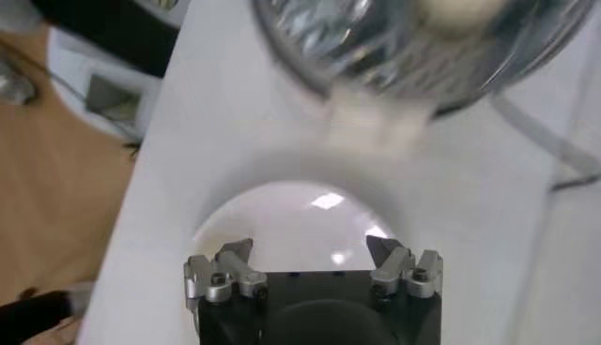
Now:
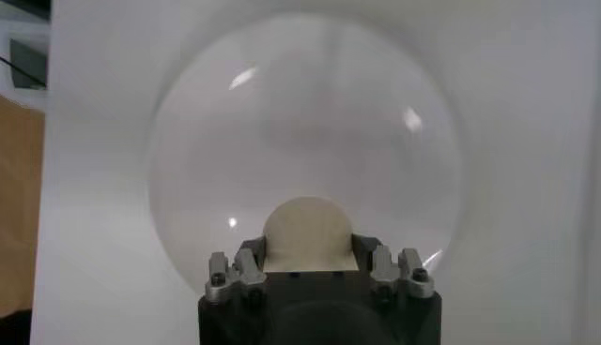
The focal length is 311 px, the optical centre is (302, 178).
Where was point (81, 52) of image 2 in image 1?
[157, 165]
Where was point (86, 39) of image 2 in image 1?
[163, 157]
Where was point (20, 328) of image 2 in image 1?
[34, 312]
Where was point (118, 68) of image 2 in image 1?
[180, 182]
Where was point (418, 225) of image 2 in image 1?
out of view
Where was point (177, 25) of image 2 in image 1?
[228, 160]
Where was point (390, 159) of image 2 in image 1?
hidden
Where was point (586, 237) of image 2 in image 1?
out of view
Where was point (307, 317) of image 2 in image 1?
on the gripper
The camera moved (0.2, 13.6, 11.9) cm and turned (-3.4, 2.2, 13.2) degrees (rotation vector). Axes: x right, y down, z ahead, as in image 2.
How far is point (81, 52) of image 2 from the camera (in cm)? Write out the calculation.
Same point in image 1: (157, 165)
Lens distortion: small
Corrected for the turn = (157, 165) rotated by (3.4, -2.2, -13.2) degrees = (141, 182)
Disparity in y = 182 - 52 = 130 px
Pixels from centre = 182 - 178 = 4 px
Depth = (focal length * move down - pixels from centre * move ahead) / disparity = (311 * 13.6 - 4 * 11.9) / 130 = (4229.6 - 47.6) / 130 = 4182 / 130 = 32.2 cm
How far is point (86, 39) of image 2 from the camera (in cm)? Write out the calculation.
Same point in image 1: (163, 157)
Lens distortion: small
Corrected for the turn = (163, 157) rotated by (3.4, -2.2, -13.2) degrees = (145, 172)
Disparity in y = 172 - 39 = 133 px
Pixels from centre = 172 - 178 = -6 px
Depth = (focal length * move down - pixels from centre * move ahead) / disparity = (311 * 13.6 - (-6) * 11.9) / 133 = (4229.6 - (-71.4)) / 133 = 4301 / 133 = 32.3 cm
